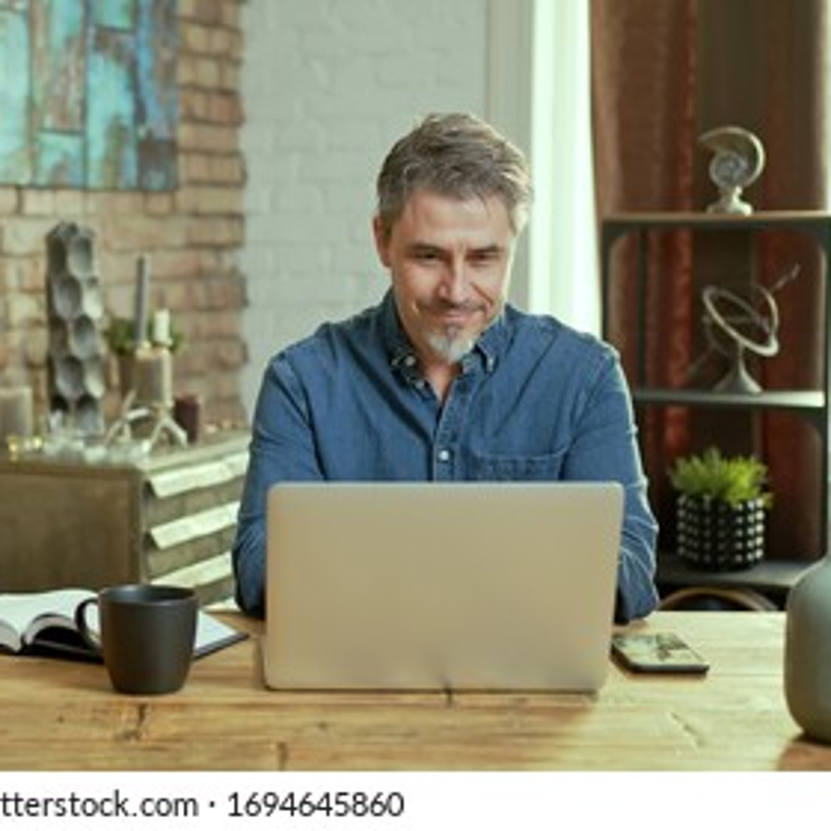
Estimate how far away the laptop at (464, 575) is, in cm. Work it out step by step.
Opposite edges: (265, 584), (616, 589)
True span: about 28.3 cm
Span in pixels = sqrt((616 - 265)^2 + (589 - 584)^2) = 351 px
Focal length: about 3450 px
Distance = focal length * true span / span in pixels = 3450 * 28.3 / 351 = 278.2 cm
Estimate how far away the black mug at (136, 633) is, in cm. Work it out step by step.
Opposite edges: (75, 622), (197, 622)
True span: about 10.1 cm
Span in pixels = 197 - 75 = 122 px
Distance = focal length * true span / span in pixels = 3450 * 10.1 / 122 = 285.6 cm
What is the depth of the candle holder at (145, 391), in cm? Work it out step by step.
Opposite edges: (148, 345), (148, 452)
True span: about 15.0 cm
Span in pixels = 452 - 345 = 107 px
Distance = focal length * true span / span in pixels = 3450 * 15.0 / 107 = 483.6 cm
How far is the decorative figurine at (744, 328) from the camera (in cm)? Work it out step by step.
Opposite edges: (792, 264), (761, 392)
True span: about 20.3 cm
Span in pixels = sqrt((792 - 761)^2 + (392 - 264)^2) = 132 px
Distance = focal length * true span / span in pixels = 3450 * 20.3 / 132 = 530.6 cm
